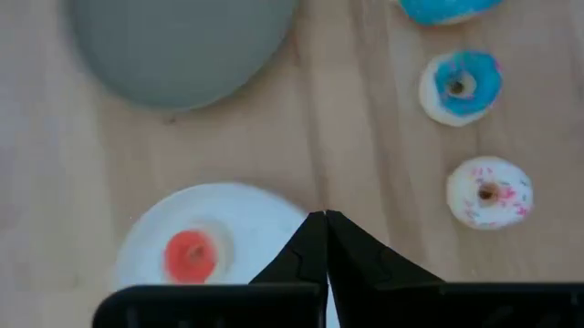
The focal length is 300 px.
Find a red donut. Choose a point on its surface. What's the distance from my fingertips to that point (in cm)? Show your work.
Where the fingertips would meet: at (321, 218), depth ≈ 11.0 cm
Red donut: at (190, 257), depth ≈ 23.5 cm
Ahead = object depth − fingertip depth = 23.5 − 11.0 = 12.5 cm
Right of the fingertips ≈ -9.3 cm
Down from the fingertips ≈ 5.3 cm
Total distance = √(ahead² + right² + down²) = √(12.5² + (-9.3)² + 5.3²) = 16.5 cm
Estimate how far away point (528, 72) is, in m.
0.209
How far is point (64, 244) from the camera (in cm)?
28.4
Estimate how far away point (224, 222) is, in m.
0.245
